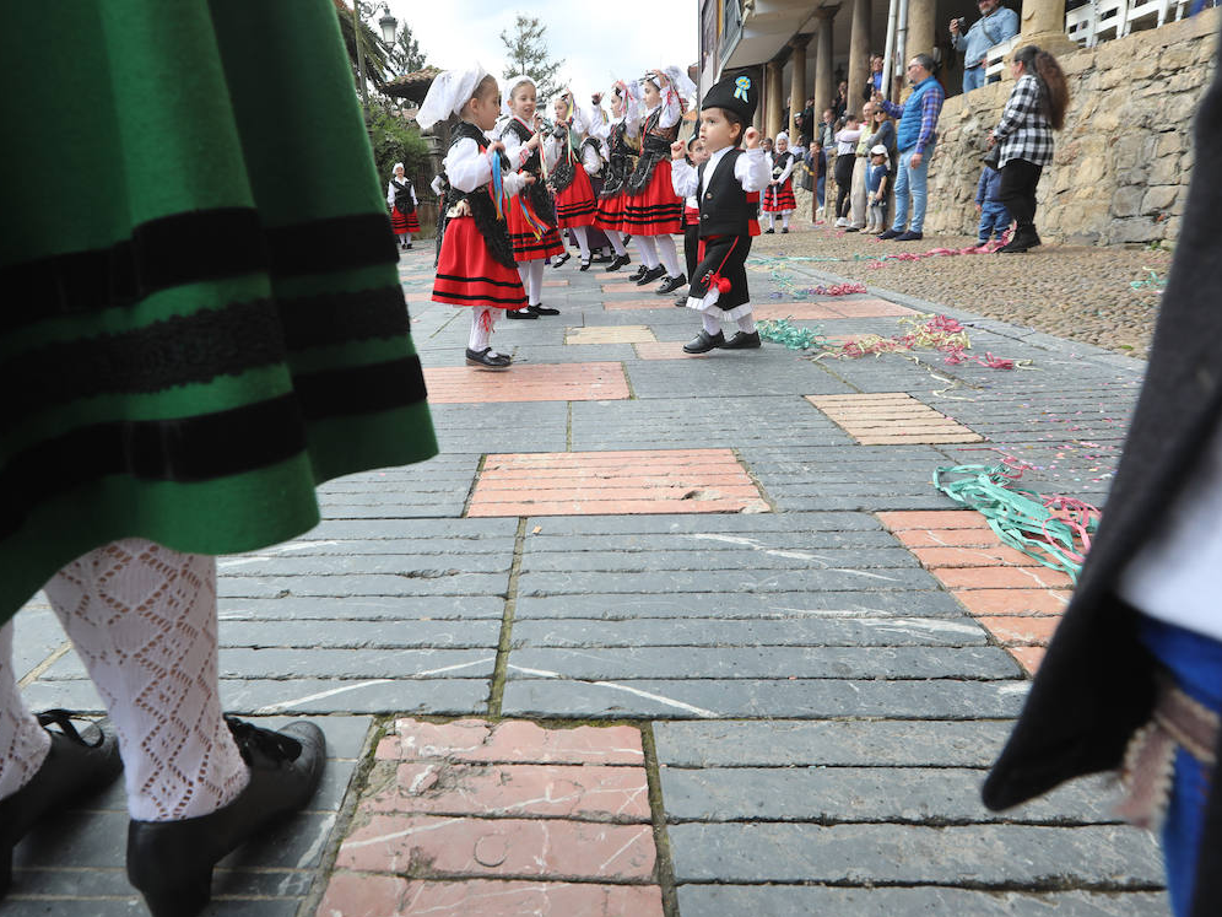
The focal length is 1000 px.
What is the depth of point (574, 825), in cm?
66.7
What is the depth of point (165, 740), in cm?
58.3
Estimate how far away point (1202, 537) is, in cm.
33.2
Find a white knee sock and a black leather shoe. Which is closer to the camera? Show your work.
White knee sock: pixel (153, 672), depth ~ 56.5 cm
Black leather shoe: pixel (9, 820), depth ~ 62.6 cm
Compare the depths: 56.5 < 62.6
Closer: white knee sock
